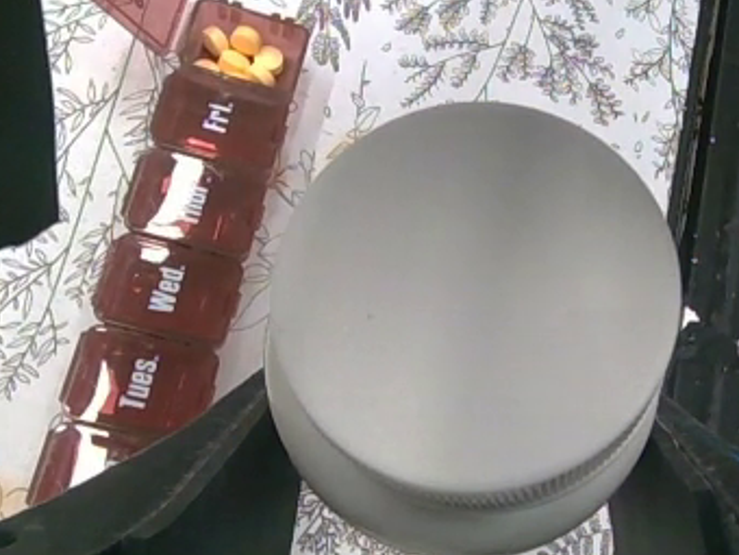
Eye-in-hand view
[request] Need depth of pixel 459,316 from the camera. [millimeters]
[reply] Approximately 80 mm
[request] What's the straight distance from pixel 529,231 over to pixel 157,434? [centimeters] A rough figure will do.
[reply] Approximately 19 cm
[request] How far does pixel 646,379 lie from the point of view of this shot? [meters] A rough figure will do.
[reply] Approximately 0.08 m
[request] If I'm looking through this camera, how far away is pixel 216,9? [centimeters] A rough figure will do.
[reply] Approximately 29 cm
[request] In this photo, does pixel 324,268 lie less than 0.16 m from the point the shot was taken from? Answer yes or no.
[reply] Yes
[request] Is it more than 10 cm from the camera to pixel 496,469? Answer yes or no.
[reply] No
